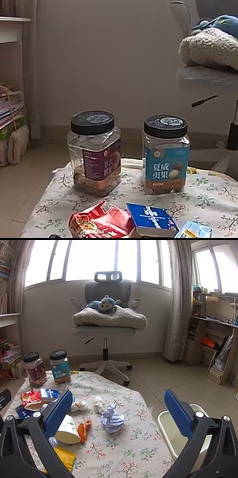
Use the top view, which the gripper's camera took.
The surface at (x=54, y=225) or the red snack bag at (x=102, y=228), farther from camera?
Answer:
Between the surface at (x=54, y=225) and the red snack bag at (x=102, y=228), the object deeper in the scene is the surface at (x=54, y=225).
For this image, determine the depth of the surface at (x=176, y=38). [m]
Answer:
Seen from the camera, the surface at (x=176, y=38) lies at a depth of 1.291 metres.
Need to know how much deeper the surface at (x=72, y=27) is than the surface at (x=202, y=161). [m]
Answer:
How much farther the surface at (x=72, y=27) is than the surface at (x=202, y=161) from the camera: 0.266 metres.
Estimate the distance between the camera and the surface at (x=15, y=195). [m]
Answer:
The distance between the camera and the surface at (x=15, y=195) comes out to 1.000 metres.
